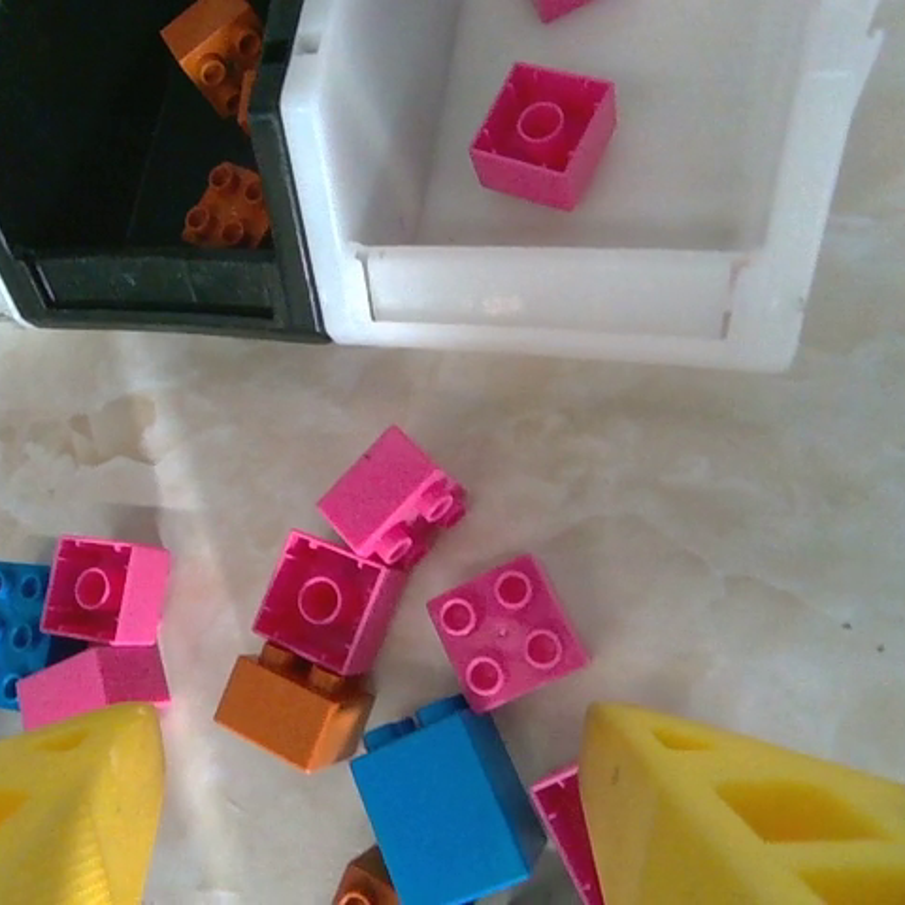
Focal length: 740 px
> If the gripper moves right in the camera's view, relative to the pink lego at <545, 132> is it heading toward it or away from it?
toward it
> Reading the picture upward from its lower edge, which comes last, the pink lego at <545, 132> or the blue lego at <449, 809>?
the pink lego
